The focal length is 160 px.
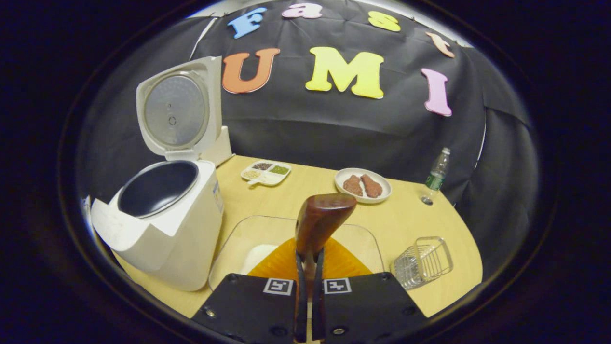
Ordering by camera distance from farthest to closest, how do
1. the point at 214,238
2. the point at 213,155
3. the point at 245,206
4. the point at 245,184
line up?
the point at 213,155
the point at 245,184
the point at 245,206
the point at 214,238

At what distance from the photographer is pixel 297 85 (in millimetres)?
608

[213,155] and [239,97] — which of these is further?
[239,97]

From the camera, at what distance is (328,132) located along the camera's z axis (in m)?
0.67

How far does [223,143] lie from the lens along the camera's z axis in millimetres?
589

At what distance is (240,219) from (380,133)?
2.175 ft

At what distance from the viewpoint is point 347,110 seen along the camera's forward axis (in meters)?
0.62

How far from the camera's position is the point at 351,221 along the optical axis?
35.9cm

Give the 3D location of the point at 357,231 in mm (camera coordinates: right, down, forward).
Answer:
(121, 159, 325)

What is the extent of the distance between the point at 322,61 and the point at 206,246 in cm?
84.8

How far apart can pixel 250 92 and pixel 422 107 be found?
844 millimetres

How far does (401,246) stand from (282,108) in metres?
0.74

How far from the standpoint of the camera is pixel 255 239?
286 millimetres

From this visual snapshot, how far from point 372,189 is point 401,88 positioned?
569mm

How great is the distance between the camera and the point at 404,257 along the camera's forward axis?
190 millimetres

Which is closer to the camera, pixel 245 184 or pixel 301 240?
pixel 301 240

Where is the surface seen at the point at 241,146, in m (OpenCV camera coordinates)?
(-0.331, -0.152, 0.748)

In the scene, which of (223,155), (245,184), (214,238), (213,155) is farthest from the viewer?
(223,155)

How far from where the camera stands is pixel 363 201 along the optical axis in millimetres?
424

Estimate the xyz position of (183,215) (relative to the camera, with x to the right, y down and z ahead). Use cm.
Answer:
(-15.5, 6.2, 14.4)

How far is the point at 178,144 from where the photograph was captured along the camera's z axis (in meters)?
0.26

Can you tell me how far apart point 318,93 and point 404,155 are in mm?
522

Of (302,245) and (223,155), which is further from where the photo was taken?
(223,155)
